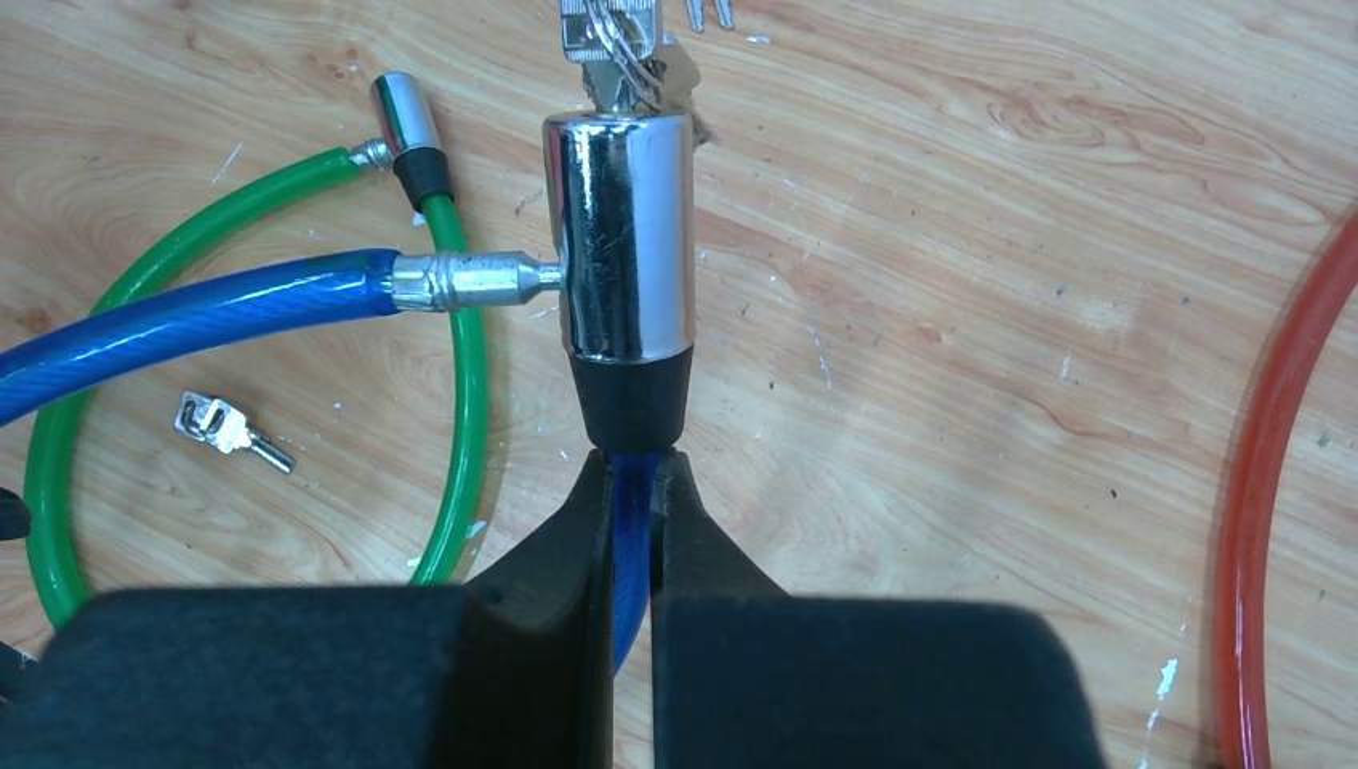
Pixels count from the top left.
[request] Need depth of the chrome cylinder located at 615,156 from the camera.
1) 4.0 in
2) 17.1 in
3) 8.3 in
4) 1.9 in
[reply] 1
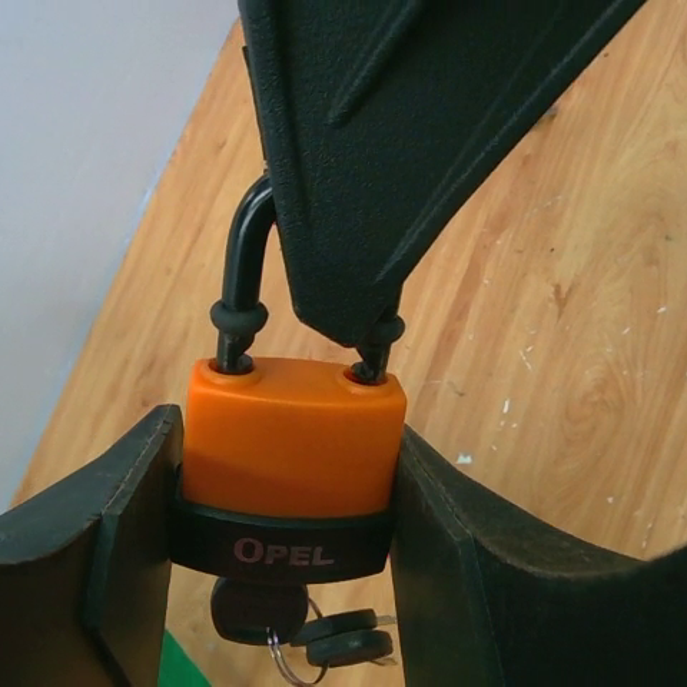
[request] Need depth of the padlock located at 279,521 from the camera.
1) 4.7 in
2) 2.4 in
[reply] 1
